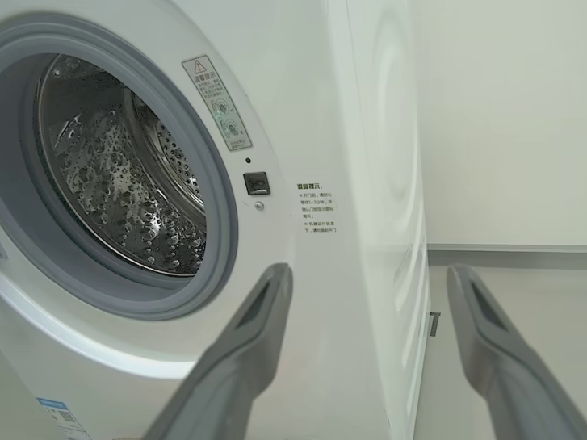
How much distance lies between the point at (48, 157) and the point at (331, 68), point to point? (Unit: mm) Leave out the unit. 400
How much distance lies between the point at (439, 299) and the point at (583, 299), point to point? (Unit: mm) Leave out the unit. 313
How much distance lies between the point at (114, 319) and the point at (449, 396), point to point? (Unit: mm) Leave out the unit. 531
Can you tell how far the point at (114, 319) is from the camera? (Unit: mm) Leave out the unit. 516
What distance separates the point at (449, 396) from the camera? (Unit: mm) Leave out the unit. 621
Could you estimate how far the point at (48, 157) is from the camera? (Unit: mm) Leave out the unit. 528
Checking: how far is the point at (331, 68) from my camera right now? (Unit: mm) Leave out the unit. 292
